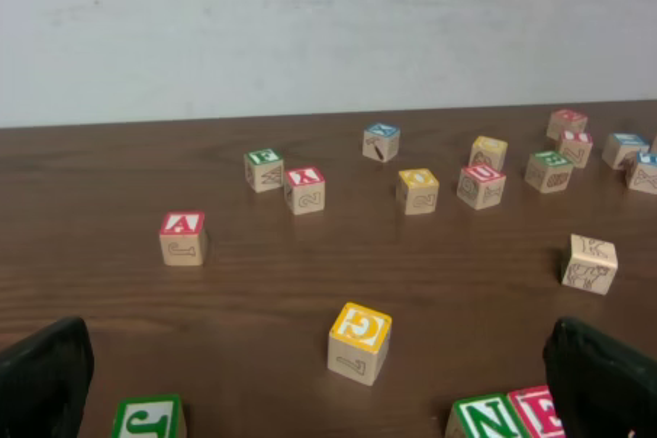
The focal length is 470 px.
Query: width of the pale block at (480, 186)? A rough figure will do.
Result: 4 cm, roughly.
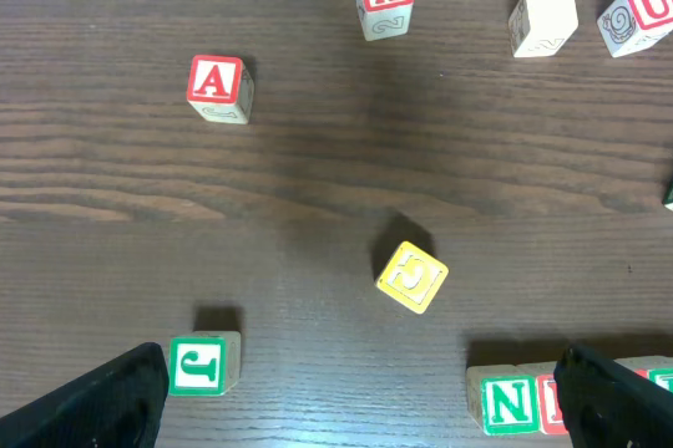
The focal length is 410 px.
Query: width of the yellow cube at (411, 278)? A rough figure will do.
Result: 3 cm, roughly.
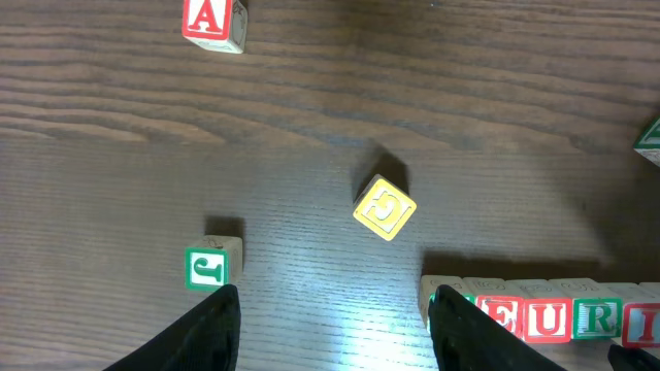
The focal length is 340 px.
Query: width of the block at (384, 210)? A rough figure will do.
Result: 3 cm, roughly.
